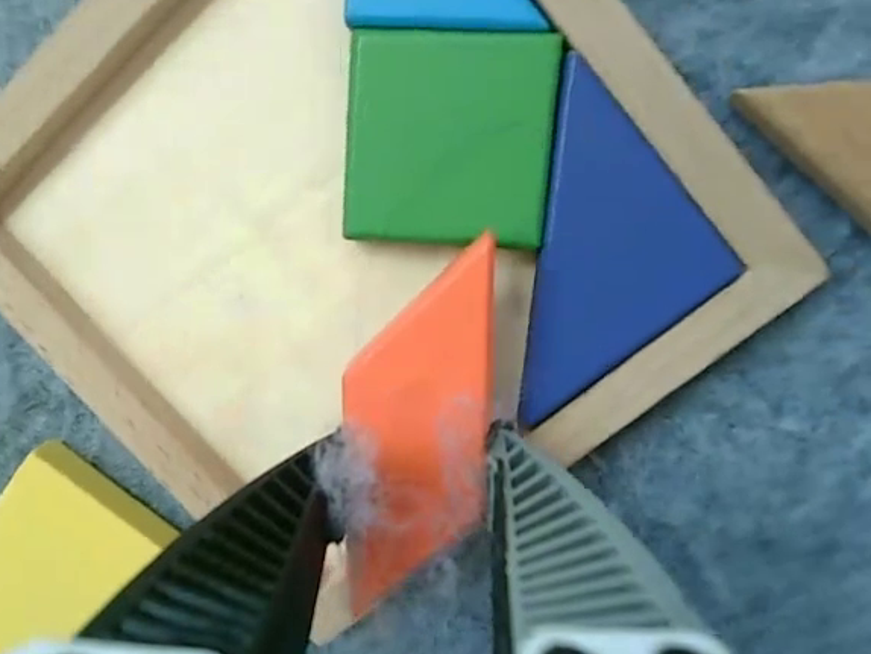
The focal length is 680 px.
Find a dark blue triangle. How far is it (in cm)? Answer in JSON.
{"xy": [618, 269], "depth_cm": 11.4}
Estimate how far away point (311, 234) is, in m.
0.125
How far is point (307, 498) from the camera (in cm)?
11.0
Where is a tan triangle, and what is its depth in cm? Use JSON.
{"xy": [823, 138], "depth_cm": 10.6}
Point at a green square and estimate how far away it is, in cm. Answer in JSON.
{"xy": [451, 138], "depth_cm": 11.3}
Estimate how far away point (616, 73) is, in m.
0.107
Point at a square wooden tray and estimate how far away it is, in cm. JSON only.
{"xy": [179, 269], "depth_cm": 13.0}
